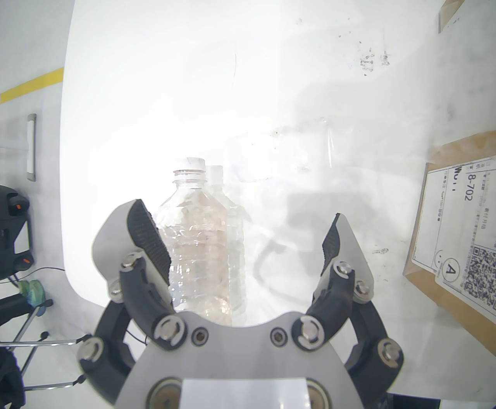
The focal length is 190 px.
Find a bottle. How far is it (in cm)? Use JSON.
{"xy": [235, 234], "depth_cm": 20.1}
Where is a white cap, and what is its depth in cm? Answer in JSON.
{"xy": [185, 164], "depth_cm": 16.2}
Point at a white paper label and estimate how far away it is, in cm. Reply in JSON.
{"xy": [443, 255], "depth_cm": 12.2}
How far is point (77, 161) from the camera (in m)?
0.258
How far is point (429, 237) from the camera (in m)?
0.138
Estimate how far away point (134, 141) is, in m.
0.226
